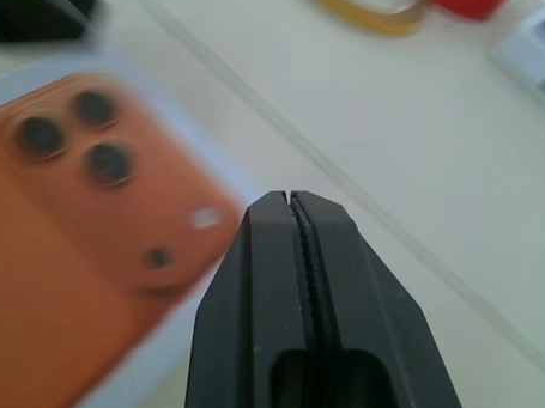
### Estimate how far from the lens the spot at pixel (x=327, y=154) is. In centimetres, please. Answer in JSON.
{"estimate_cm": 23.2}

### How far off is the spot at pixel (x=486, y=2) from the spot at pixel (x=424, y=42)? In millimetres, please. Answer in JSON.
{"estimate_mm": 89}

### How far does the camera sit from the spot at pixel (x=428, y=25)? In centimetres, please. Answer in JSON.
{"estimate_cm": 34.9}

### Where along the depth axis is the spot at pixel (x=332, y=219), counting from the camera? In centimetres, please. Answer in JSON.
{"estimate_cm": 8.0}

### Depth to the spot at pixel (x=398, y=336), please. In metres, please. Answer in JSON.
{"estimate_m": 0.063}

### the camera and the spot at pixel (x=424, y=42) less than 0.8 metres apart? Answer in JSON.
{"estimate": true}

